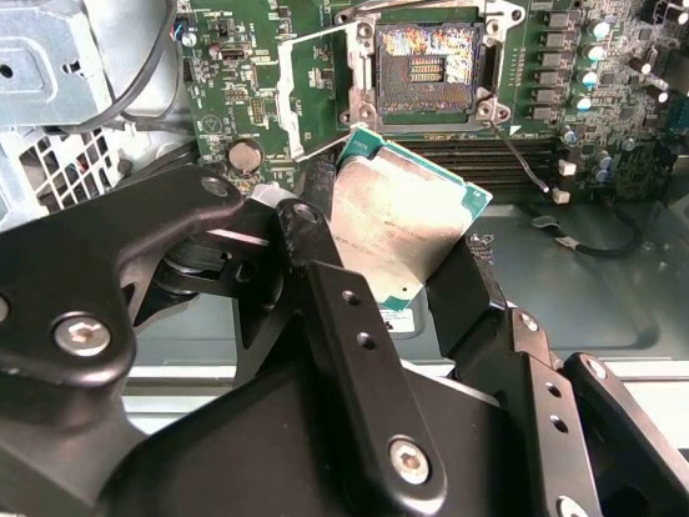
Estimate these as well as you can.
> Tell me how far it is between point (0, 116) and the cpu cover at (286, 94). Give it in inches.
Approx. 5.7 inches.
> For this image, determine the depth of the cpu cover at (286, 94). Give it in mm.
Approx. 295 millimeters.
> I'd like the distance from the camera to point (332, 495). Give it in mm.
Approx. 63 millimeters.
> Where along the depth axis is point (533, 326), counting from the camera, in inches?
Approx. 4.6 inches.
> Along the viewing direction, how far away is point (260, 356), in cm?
Approx. 10.3 centimeters.
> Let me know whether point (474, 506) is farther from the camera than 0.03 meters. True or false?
True.
